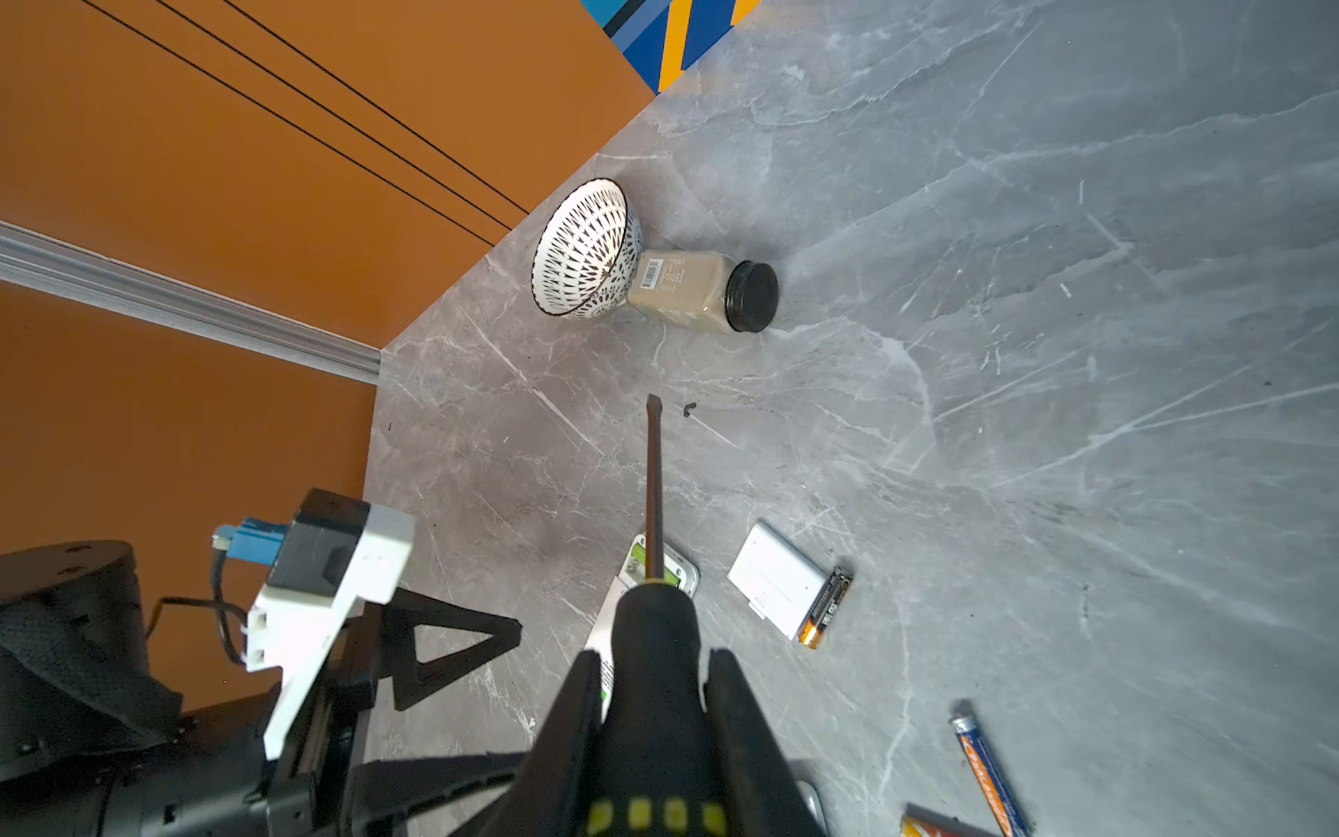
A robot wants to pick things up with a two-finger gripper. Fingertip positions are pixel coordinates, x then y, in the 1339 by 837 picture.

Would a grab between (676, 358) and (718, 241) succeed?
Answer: Yes

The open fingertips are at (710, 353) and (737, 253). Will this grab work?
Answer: Yes

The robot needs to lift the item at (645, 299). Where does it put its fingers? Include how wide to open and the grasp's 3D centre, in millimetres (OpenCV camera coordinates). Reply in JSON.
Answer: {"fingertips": [[695, 357], [699, 248]], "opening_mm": 84, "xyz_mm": [32, -73, 350]}

